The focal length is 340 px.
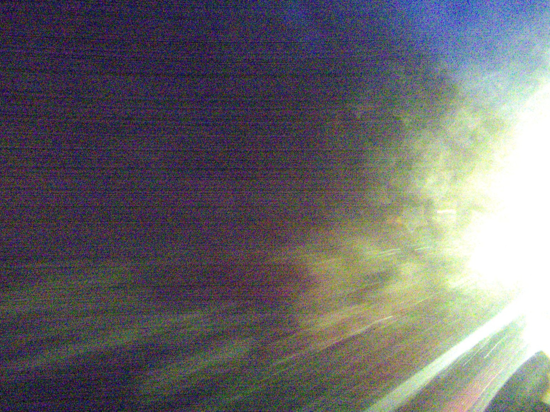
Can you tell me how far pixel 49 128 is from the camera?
21.0ft

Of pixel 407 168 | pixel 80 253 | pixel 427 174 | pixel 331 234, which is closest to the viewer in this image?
pixel 80 253

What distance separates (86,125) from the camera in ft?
23.2

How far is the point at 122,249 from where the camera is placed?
4061 millimetres

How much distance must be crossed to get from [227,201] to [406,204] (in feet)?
21.9

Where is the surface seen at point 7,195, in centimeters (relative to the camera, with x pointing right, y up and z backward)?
(-349, 13, -423)

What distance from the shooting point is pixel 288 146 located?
9075mm

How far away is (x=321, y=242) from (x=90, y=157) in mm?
4305

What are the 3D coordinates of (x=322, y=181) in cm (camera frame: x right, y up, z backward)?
(117, 59, -854)

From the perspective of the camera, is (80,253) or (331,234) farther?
(331,234)

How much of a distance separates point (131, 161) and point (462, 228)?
9.47 meters

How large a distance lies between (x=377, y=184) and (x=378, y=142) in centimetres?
185

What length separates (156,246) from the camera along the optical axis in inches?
161

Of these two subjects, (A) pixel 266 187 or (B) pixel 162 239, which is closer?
(B) pixel 162 239

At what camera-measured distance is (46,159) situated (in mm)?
5124

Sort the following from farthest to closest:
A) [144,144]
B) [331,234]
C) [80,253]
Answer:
[144,144] > [331,234] > [80,253]

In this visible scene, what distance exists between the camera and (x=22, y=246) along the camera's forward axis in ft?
11.7

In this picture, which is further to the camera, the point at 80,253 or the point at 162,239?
the point at 162,239

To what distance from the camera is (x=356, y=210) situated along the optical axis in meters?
8.73

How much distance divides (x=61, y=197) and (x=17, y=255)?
1373mm

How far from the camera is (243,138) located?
29.9 feet

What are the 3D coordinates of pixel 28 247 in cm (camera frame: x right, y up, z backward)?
(-272, -44, -360)

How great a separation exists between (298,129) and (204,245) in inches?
227
